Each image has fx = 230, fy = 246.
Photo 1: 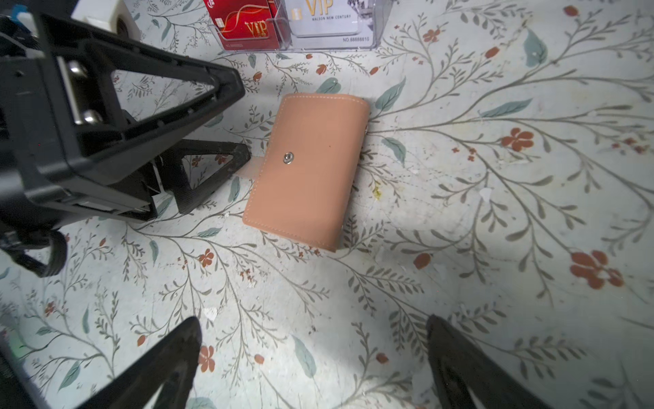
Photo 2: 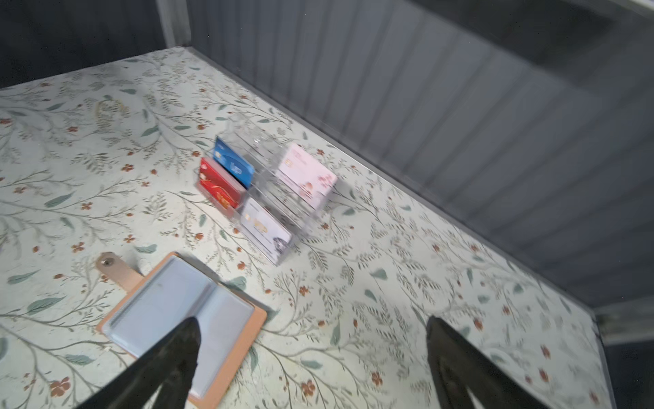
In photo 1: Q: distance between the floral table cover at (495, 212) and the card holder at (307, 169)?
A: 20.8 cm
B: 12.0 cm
B
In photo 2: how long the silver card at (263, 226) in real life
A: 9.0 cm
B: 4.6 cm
A
